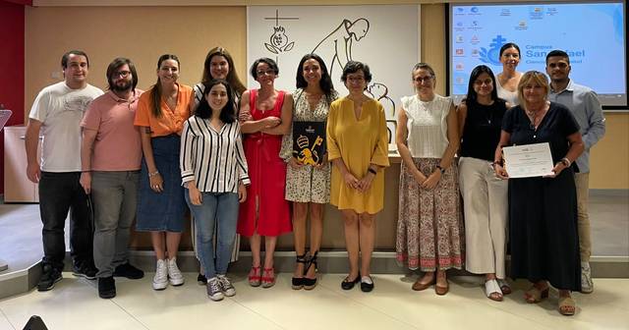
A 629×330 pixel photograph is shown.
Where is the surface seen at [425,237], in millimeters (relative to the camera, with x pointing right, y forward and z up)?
(725, 2977, -474)

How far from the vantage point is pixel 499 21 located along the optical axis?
5.52 m

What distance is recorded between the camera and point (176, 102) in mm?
2938

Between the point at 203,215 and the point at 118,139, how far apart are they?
726 mm

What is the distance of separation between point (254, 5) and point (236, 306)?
4.00 metres

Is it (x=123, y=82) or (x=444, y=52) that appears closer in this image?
(x=123, y=82)

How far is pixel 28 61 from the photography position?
579 centimetres

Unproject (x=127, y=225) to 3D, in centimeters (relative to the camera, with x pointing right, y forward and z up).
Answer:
(-128, 309, -41)

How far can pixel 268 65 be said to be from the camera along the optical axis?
2.89m

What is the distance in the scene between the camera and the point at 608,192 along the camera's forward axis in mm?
5652

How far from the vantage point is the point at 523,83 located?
2.65m

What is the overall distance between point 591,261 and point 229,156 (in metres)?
2.59

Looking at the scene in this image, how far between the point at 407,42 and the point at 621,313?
12.5 feet

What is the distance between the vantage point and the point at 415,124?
2.91 meters

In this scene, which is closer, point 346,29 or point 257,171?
point 257,171

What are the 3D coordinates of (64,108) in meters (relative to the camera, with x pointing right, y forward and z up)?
(-1.63, 2.95, 0.37)

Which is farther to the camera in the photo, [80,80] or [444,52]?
[444,52]

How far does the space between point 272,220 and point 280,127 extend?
2.03ft

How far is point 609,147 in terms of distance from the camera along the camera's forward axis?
18.4ft

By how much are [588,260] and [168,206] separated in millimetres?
2755

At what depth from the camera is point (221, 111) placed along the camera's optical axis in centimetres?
283
